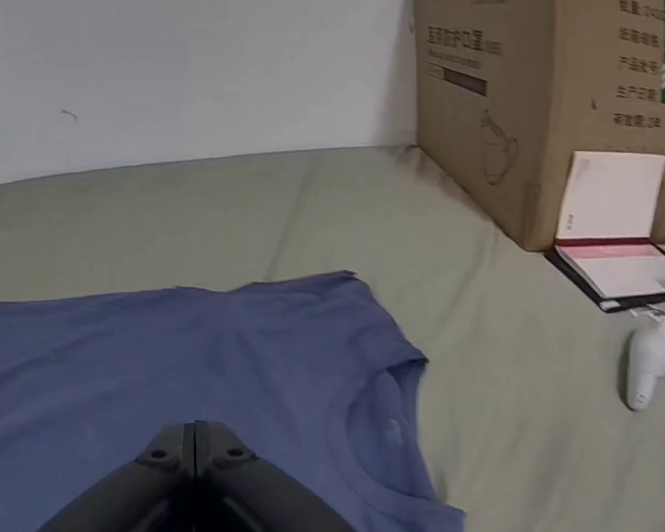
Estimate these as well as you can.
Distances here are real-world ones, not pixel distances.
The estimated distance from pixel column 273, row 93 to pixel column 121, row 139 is 42.5 centimetres.
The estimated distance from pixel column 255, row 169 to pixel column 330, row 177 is 18.0 centimetres.
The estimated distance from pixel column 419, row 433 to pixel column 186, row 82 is 98.7 centimetres.
